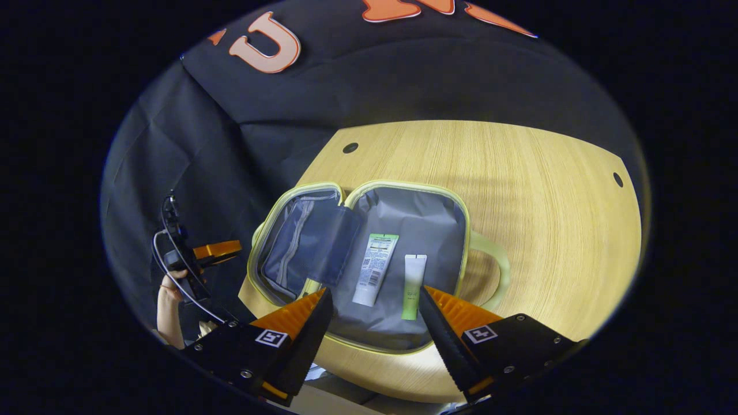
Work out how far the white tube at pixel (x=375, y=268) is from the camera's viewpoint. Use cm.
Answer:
30.3 centimeters
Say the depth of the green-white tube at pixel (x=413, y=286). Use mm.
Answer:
267 millimeters
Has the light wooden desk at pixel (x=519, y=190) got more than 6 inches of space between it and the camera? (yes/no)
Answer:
yes
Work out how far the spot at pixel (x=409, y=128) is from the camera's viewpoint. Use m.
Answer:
0.511 meters
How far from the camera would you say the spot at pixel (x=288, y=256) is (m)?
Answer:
0.383 meters
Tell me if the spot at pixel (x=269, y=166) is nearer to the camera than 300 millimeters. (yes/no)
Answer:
no
